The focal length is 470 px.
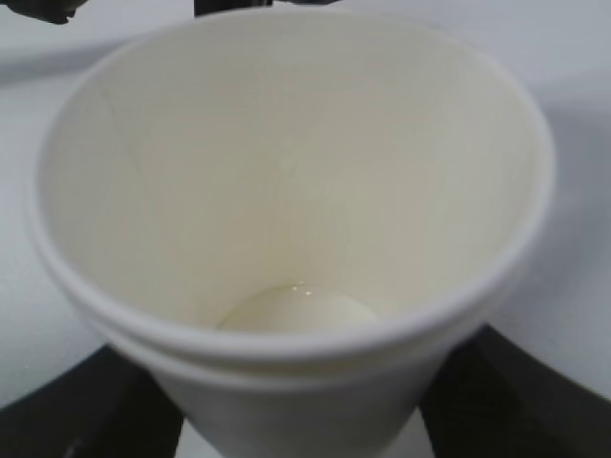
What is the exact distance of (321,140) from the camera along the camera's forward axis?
11.8 cm

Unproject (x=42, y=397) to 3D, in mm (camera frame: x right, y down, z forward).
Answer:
(-39, 28, 70)

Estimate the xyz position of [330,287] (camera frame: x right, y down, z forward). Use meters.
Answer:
(0.008, 0.025, 0.153)

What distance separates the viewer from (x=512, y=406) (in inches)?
2.81

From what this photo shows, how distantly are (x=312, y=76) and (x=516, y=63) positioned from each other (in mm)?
284

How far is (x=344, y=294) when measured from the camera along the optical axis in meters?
0.15

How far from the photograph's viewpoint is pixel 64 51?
38.6cm

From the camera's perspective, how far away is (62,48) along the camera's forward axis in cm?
39.3

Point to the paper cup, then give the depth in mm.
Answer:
[287, 219], 137 mm

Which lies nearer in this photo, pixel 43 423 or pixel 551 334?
pixel 43 423

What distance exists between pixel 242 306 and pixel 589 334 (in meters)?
0.12

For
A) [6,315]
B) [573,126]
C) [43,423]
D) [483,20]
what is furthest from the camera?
[483,20]

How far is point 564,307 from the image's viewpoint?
17.1cm

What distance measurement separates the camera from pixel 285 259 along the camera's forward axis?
148 millimetres

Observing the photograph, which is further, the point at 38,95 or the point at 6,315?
the point at 38,95

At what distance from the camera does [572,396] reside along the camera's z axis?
0.07 meters

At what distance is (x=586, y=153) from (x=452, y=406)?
0.20 metres

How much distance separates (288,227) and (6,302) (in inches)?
5.32
